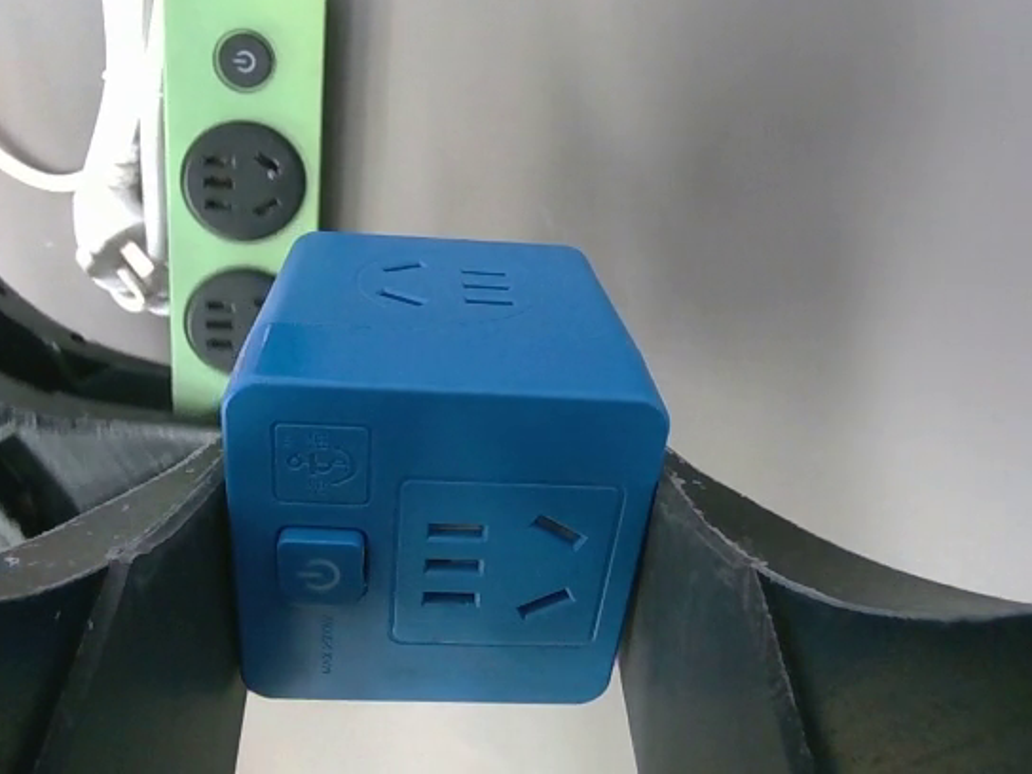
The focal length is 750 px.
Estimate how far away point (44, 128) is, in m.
0.350
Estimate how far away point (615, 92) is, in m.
0.194
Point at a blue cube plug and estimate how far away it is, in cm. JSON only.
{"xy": [448, 423], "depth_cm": 9.3}
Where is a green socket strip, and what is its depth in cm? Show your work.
Location: (241, 6)
Edges: (167, 179), (319, 179)
Apparent span = 319 - 167 = 152 px
True span ≈ 4.5 cm
Depth = focal length * true span / apparent span = 750 * 4.5 / 152 = 22.2 cm
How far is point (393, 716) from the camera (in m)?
0.295
